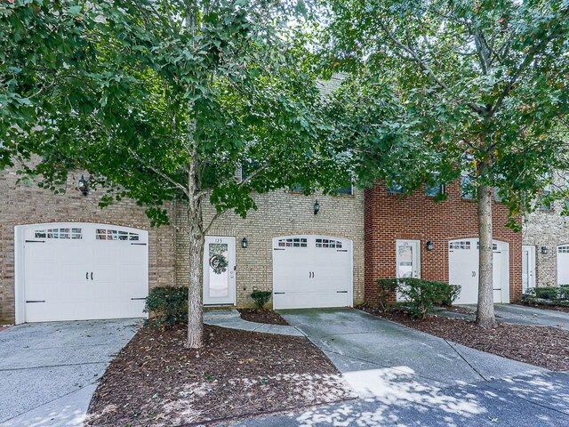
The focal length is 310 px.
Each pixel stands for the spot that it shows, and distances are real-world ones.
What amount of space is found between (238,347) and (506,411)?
361 centimetres

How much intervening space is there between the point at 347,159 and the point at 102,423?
176 inches

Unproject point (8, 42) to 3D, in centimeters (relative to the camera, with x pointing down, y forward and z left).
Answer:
(-155, 283, 249)

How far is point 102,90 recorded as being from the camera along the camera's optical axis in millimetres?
3277

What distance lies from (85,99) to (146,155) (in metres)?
1.37

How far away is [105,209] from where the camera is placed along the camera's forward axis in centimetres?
730

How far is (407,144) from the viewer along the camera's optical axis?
4.34m

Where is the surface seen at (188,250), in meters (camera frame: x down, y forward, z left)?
(0.97, 8.28, 2.55)

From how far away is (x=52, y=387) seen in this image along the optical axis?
382cm

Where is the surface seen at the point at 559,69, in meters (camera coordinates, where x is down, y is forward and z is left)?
(-2.48, 5.41, -4.75)

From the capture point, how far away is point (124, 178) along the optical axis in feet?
16.8

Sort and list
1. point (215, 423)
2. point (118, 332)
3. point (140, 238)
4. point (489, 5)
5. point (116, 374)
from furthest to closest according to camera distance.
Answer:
point (140, 238) → point (118, 332) → point (489, 5) → point (116, 374) → point (215, 423)

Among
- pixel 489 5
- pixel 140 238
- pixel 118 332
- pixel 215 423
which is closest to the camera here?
pixel 215 423

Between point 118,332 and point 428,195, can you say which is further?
point 428,195

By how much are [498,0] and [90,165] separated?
7.21 meters

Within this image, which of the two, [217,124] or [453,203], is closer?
[217,124]

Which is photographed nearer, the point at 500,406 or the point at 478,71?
the point at 500,406

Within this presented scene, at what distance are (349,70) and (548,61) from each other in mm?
3561

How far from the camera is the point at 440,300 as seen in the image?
8492 mm

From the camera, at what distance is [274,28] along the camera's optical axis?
3555mm

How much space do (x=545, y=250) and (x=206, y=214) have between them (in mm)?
11884

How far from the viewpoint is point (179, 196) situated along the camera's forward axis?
648cm

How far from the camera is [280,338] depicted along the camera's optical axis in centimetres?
585
